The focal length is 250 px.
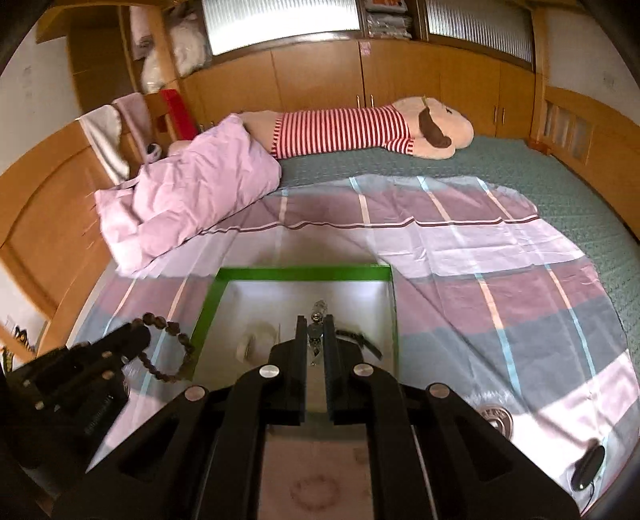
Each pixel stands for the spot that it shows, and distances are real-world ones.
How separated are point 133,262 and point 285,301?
0.438m

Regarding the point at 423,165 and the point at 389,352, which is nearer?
the point at 389,352

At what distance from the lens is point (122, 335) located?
128 millimetres

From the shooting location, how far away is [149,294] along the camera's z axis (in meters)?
0.474

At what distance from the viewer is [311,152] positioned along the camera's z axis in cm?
89.5

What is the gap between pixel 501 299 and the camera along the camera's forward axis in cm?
34.5

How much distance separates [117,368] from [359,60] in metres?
1.224

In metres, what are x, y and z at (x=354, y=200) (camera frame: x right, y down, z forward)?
(0.097, -0.153, 0.614)

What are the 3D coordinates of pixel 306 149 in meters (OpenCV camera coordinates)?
(-0.039, -0.427, 0.884)

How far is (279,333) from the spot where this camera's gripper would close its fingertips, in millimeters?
258

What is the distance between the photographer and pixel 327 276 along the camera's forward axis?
1.236 ft

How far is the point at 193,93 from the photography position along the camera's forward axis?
0.885m

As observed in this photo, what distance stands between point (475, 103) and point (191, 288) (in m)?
1.441

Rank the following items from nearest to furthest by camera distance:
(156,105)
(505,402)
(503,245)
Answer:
(505,402)
(503,245)
(156,105)

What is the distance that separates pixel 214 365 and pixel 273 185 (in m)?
0.508

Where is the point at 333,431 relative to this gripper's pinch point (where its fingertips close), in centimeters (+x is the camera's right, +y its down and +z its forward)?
(2.0, 18.1, 13.0)

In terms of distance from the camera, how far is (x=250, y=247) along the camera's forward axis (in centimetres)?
54.3

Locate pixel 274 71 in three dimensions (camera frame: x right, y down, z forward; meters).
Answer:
(-0.189, -0.845, 0.852)

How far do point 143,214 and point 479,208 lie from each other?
906mm

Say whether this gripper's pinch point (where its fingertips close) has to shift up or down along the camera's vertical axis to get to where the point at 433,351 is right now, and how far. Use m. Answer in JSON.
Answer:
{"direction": "down", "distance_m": 0.097}

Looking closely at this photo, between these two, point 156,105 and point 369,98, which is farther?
point 369,98

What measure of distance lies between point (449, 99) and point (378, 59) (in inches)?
15.81

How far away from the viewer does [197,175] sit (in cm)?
58.7

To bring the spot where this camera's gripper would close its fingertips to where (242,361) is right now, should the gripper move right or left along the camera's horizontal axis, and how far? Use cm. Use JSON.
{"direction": "left", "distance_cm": 10.6}

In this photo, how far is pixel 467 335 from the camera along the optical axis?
0.317m

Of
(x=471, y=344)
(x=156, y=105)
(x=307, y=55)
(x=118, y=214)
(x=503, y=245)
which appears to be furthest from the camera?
(x=307, y=55)

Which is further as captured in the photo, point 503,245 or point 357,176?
point 357,176
